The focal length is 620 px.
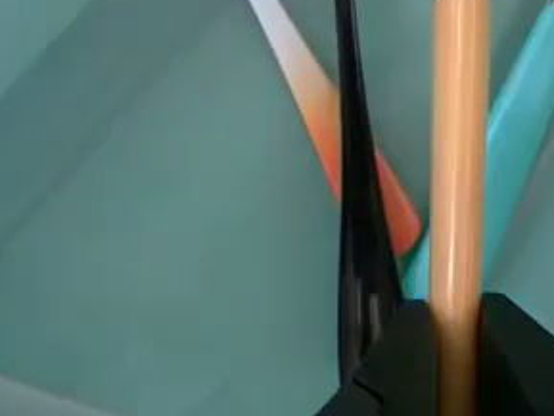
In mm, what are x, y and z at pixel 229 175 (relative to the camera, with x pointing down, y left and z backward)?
(-8, 11, -158)

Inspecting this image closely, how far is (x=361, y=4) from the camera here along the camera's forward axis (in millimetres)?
144

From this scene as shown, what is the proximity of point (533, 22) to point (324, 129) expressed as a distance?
0.057 m

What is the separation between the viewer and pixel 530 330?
0.279 feet

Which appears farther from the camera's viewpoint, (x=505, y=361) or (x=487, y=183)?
(x=487, y=183)

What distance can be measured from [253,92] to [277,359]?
0.231 feet

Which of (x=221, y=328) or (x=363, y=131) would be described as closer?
(x=363, y=131)

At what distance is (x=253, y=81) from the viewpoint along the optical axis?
15.1 centimetres

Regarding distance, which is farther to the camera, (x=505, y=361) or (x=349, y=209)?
(x=349, y=209)

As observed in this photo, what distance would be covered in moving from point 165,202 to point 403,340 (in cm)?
9.1

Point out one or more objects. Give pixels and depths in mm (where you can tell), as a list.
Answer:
- orange-handled utensil (459, 152)
- teal-handled spoon (535, 92): 135 mm
- black-handled utensil (346, 92): 147 mm

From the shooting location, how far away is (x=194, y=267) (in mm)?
165

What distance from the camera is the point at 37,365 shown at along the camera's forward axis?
17.5 centimetres

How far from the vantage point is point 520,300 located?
0.159m

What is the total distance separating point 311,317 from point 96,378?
59 millimetres

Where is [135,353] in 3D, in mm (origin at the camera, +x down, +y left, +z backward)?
(38, 36, -172)

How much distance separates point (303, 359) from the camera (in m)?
0.169

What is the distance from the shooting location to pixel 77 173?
161 mm
